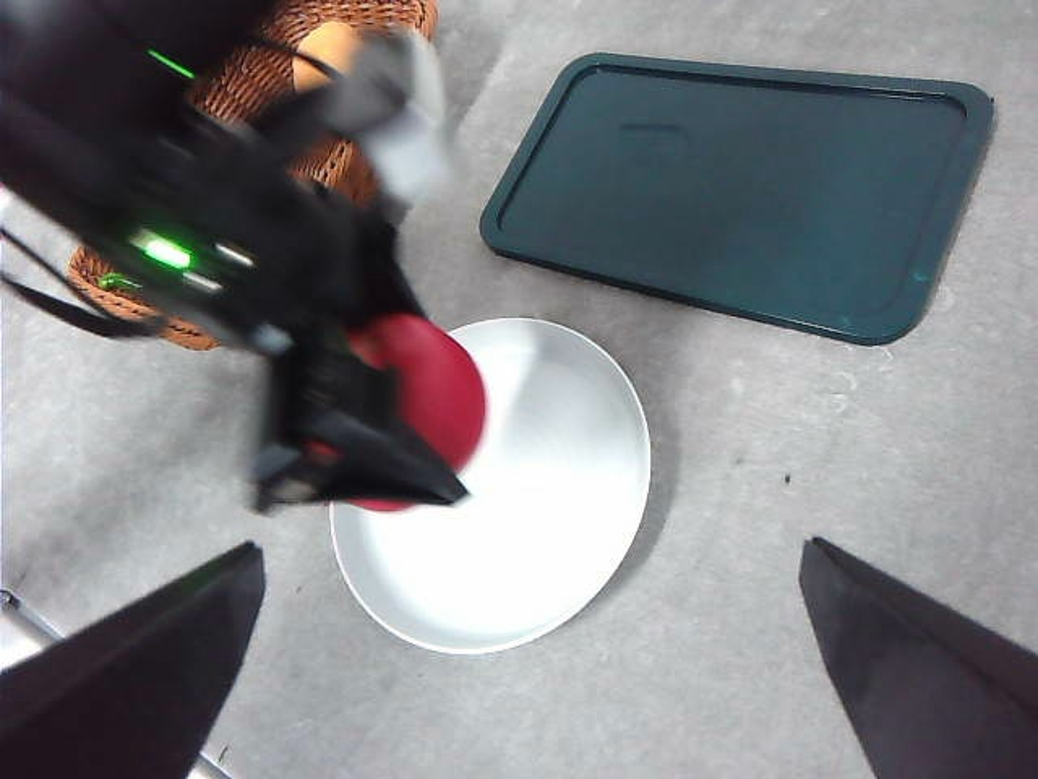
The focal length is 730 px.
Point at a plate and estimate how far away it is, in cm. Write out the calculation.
Position in the image: (552, 536)
Edges: (406, 639), (602, 349)
Span in the image = sqrt((602 - 406)^2 + (639 - 349)^2) = 350 px
Real span: about 18.4 cm
Distance from the camera = focal length * real span / span in the image = 730 * 18.4 / 350 = 38.4 cm
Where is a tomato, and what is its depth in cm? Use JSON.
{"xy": [433, 391], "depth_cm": 27.6}
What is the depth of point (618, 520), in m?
0.37
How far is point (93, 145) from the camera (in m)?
0.20
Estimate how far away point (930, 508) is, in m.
0.33
